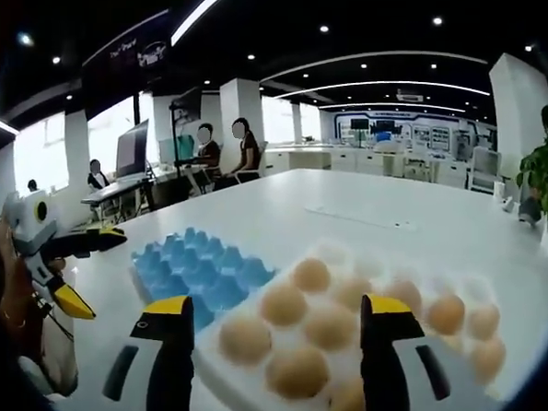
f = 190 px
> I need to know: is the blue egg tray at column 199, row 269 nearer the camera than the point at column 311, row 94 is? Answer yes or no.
Yes.
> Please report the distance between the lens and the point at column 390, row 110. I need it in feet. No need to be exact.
Estimated at 19 feet.
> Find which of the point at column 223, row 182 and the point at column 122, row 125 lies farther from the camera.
I think the point at column 122, row 125.
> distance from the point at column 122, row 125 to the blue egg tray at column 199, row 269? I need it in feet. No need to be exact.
Just about 16 feet.
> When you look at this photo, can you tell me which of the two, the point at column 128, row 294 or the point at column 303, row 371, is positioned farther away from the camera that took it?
The point at column 128, row 294 is the more distant one.
